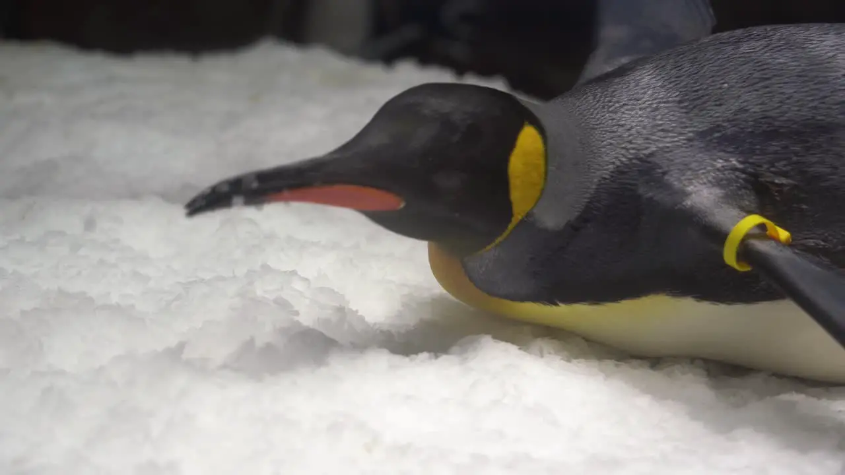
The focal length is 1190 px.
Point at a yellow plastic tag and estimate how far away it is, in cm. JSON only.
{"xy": [742, 234], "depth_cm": 68.8}
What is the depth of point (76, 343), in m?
0.76
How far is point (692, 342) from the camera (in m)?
0.77
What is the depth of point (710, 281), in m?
0.72
